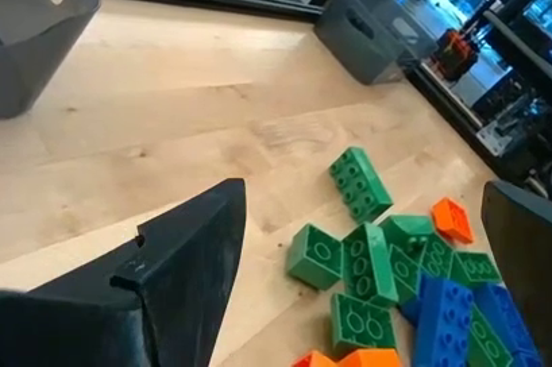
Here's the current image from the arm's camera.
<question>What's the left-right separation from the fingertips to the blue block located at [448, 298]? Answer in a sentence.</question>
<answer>The side offset from the fingertips to the blue block located at [448, 298] works out to 0.083 m to the right.</answer>
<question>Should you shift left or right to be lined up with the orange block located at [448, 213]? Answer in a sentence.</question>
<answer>To bring the tool in line with the orange block located at [448, 213], nudge it right.</answer>
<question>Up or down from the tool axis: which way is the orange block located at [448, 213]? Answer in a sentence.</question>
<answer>To aim directly at the orange block located at [448, 213], the end effector must shift, in its own frame, down.</answer>
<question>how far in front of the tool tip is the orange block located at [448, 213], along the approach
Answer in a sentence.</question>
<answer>Along where the gripper points, the separation between its tips and the orange block located at [448, 213] is 0.312 m.</answer>
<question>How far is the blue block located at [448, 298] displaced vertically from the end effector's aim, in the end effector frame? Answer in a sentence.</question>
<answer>On the wrist cam picture, the blue block located at [448, 298] is away from where the fingers aim, vertically, by 0.174 m down.</answer>
